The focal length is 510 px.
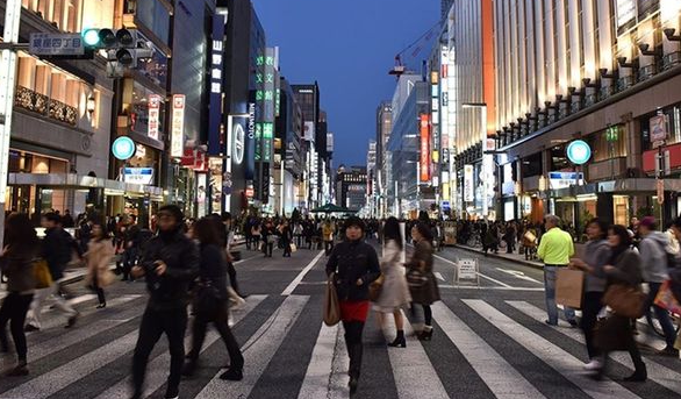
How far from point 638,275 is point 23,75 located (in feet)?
80.7

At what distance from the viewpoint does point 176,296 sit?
4.69 m

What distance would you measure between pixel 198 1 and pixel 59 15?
2710 cm

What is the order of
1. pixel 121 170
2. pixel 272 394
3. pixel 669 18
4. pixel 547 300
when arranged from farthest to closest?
pixel 121 170 > pixel 669 18 > pixel 547 300 > pixel 272 394

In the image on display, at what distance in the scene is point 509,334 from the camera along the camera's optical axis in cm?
827

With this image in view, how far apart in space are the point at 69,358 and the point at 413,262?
15.9 ft

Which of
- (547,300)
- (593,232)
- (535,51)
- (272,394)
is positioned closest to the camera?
(272,394)

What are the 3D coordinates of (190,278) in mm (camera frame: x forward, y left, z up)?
(4714, 1399, -735)

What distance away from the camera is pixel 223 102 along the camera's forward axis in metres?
62.0

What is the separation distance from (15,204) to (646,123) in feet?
107

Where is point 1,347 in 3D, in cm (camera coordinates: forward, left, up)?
(576, 385, -168)

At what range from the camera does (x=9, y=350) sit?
6.00 metres

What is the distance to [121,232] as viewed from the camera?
19.2 m

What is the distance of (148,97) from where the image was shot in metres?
36.2

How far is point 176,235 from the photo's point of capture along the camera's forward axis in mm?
4851

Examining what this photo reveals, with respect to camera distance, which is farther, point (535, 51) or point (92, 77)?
point (535, 51)

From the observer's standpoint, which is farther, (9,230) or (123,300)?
(123,300)

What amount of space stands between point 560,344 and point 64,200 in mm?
25296

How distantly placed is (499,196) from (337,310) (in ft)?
172

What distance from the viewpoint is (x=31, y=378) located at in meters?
5.60

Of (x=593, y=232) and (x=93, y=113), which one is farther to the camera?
(x=93, y=113)

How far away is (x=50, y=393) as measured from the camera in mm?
5095

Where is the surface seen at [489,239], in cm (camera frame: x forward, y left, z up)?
(2694, -791, -210)
